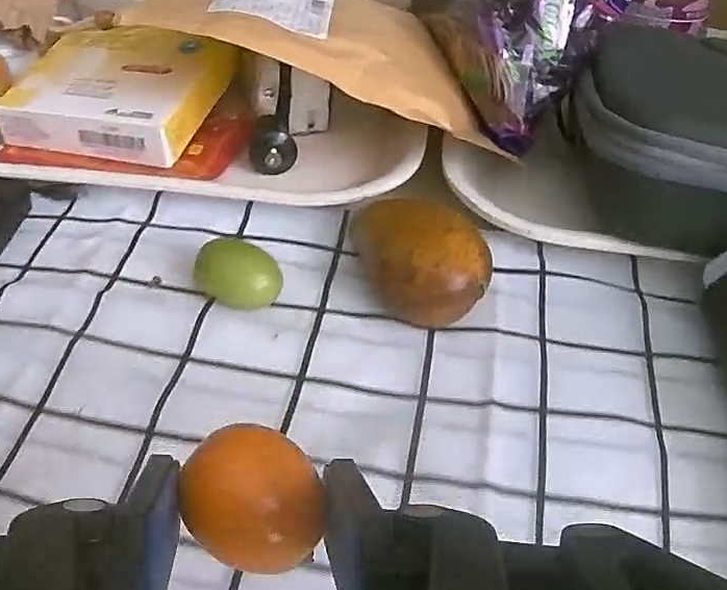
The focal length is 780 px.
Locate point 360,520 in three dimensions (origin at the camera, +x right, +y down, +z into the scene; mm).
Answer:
(0, 31, 103)

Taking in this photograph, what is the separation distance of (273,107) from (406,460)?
22.9cm

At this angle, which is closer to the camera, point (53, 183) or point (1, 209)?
point (1, 209)

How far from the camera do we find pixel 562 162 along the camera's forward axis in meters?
0.39

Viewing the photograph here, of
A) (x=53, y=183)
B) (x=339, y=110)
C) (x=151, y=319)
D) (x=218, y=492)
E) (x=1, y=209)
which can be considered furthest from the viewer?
(x=339, y=110)

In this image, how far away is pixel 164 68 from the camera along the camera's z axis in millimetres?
405

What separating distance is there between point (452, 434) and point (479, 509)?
0.109 feet

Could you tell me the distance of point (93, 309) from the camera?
0.32 metres

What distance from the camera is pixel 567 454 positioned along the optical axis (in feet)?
0.89

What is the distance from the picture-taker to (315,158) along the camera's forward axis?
40.8cm

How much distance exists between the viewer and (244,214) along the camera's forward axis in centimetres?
36.9

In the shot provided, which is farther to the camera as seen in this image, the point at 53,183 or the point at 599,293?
the point at 53,183

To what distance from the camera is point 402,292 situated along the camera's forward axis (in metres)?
0.31

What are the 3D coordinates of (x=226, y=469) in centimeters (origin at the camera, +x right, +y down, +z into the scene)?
(-2.3, 3.0, 13.1)

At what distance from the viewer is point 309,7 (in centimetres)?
38.3

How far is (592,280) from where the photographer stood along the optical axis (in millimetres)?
343

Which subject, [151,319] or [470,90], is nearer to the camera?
[151,319]

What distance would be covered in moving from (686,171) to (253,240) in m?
0.20

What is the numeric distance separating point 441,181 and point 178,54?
163mm

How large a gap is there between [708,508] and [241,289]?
0.658 ft

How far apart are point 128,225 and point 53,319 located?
70 millimetres

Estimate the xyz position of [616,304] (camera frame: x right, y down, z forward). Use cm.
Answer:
(11.2, 0.4, 33.2)

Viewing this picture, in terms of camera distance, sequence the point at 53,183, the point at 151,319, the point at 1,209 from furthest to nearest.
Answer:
1. the point at 53,183
2. the point at 1,209
3. the point at 151,319
